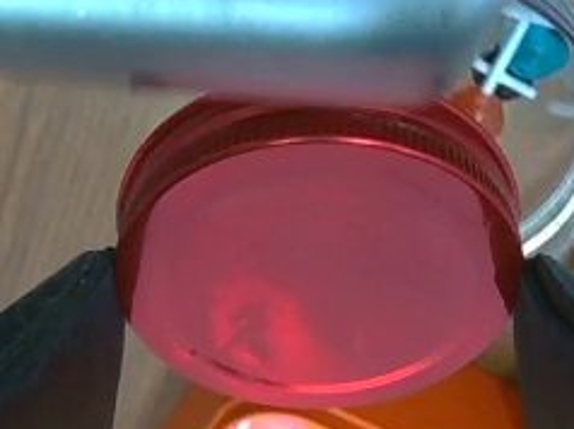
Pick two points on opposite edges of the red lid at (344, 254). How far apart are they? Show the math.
Physical size: about 6.1 cm
Opposite edges: (118, 250), (520, 258)
Size in the image = sqrt((520 - 118)^2 + (258 - 250)^2) = 402 px
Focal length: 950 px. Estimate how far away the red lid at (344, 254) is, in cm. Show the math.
Distance from the camera = focal length * physical size / size in the image = 950 * 6.1 / 402 = 14.4 cm
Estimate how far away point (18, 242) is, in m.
0.33
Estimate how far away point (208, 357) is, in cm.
15.5
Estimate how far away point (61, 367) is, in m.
0.11
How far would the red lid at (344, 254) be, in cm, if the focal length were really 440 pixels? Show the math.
Distance from the camera = focal length * physical size / size in the image = 440 * 6.1 / 402 = 6.7 cm
